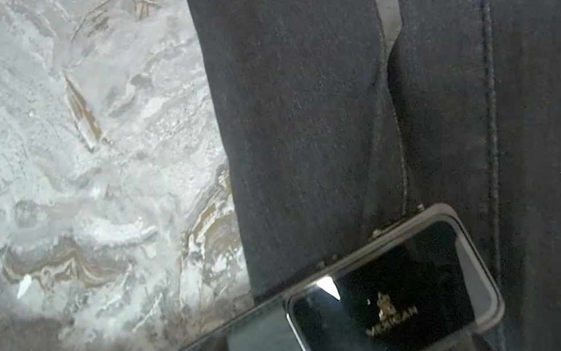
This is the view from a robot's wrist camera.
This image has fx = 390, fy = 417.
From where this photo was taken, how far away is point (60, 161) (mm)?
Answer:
255 mm
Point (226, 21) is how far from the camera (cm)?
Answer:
20.2 cm
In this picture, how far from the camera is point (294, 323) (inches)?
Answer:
5.7 in
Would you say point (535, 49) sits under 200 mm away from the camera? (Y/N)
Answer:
Y
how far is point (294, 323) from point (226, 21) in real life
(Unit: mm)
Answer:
141 mm
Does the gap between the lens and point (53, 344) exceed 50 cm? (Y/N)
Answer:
N
